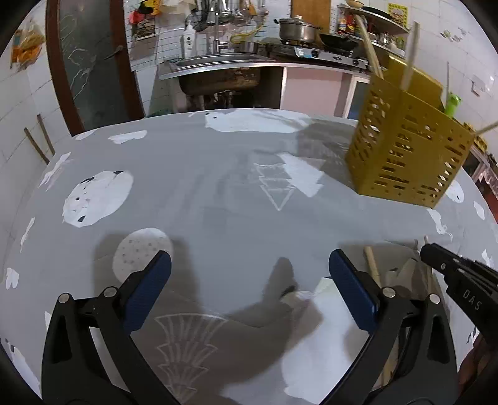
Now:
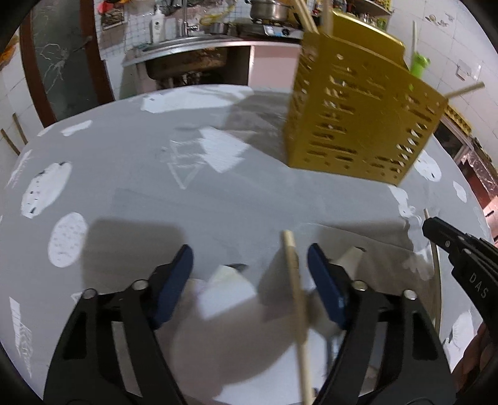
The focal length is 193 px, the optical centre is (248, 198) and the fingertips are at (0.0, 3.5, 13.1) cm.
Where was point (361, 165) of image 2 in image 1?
[410, 192]
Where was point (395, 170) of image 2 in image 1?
[432, 196]
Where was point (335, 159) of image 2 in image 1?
[392, 187]
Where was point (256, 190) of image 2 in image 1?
[339, 213]
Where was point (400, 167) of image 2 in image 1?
[436, 192]
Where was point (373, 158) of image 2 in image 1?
[419, 186]
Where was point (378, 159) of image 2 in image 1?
[422, 187]
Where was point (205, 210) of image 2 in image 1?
[304, 230]
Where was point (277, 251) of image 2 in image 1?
[362, 264]
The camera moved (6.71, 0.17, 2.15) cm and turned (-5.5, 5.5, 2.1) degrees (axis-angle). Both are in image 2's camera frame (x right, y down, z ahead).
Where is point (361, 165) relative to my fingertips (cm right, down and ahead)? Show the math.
Same point in image 1: (410, 192)
Lens distortion: too large to triangulate
Depth by eye ≈ 17.3 cm
Right of the camera ≈ 11.7 cm
Down from the camera ≈ -3.4 cm
Offset = (right, down, depth) - fingertips = (11.7, -3.4, 17.3) - (0.0, 3.5, 13.1) = (11.7, -6.9, 4.2) cm
Is that point where the fingertips would close? no
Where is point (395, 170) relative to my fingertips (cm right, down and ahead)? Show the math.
Same point in image 1: (432, 196)
Lens distortion: too large to triangulate
Depth by eye ≈ 17.2 cm
Right of the camera ≈ 16.8 cm
Down from the camera ≈ -3.2 cm
Offset = (right, down, depth) - fingertips = (16.8, -3.2, 17.2) - (0.0, 3.5, 13.1) = (16.8, -6.7, 4.1) cm
Is that point where the fingertips would close? no
